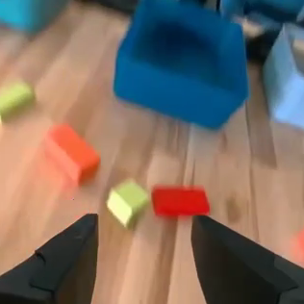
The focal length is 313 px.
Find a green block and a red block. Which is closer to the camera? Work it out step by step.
Green block: at (126, 203), depth ≈ 29.9 cm
Red block: at (179, 200), depth ≈ 33.9 cm
Comparison: 29.9 < 33.9
Answer: green block
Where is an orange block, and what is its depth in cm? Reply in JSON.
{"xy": [71, 153], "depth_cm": 32.2}
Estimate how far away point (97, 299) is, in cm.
26.8
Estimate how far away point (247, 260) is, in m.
0.072
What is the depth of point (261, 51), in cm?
61.0
